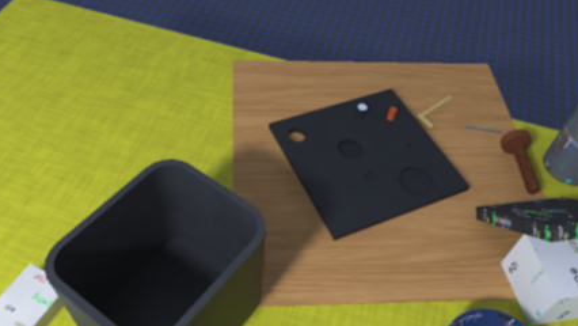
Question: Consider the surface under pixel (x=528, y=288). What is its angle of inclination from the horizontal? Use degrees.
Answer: 90

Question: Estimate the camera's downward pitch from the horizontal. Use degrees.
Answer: 50

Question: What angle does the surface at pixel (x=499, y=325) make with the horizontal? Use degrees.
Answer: 75

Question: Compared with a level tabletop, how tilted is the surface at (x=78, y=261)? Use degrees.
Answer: 90

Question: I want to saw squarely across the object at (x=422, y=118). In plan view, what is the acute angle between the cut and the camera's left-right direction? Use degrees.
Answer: 45

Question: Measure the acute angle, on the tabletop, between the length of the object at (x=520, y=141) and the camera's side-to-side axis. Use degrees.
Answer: 89

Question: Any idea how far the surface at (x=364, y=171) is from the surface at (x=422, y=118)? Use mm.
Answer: 137

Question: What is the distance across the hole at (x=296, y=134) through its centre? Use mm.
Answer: 24

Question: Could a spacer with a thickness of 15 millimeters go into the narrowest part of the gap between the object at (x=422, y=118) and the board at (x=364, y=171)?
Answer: no

